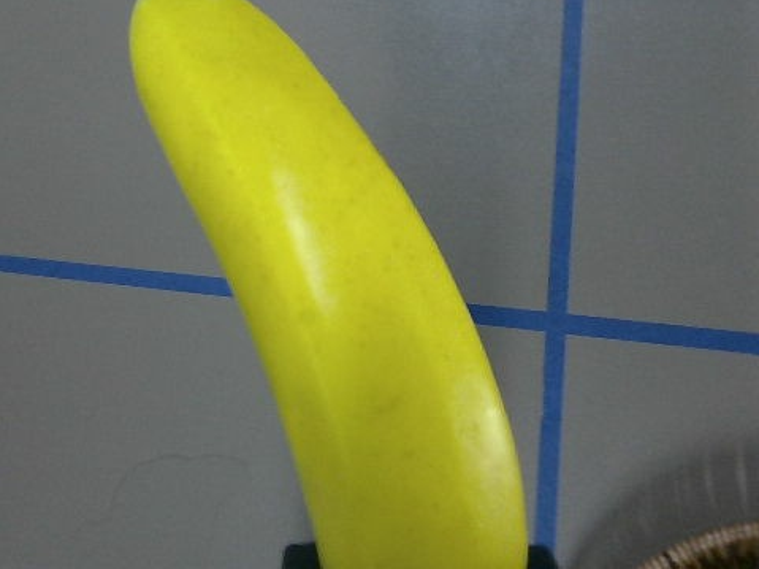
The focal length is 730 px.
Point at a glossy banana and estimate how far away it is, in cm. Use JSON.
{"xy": [369, 346], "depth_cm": 13.3}
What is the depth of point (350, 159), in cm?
15.2
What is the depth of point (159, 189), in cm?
42.8
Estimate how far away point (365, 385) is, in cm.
13.2
